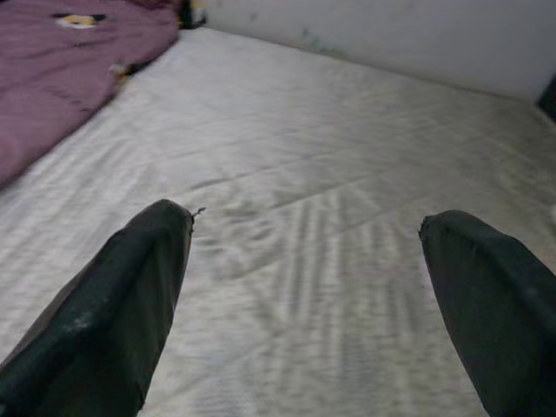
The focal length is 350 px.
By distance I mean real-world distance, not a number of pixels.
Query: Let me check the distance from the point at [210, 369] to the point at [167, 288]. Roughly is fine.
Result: Just about 0.35 meters.
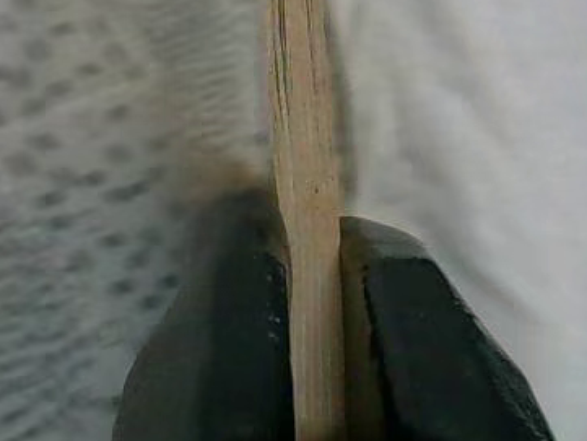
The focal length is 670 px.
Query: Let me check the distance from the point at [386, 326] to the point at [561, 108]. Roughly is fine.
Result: Just about 0.27 meters.
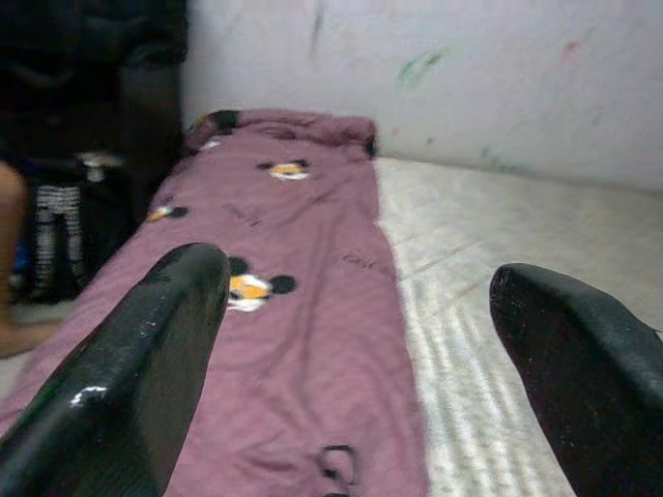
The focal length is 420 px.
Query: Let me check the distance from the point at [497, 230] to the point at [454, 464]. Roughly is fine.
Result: Just about 0.66 meters.
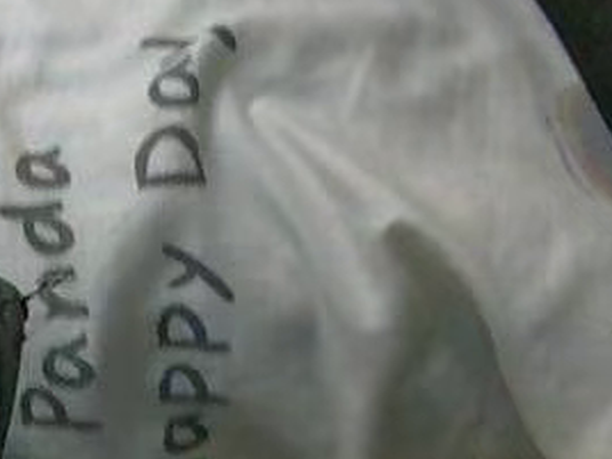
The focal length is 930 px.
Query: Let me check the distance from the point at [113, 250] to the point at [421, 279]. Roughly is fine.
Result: Just about 0.09 meters.
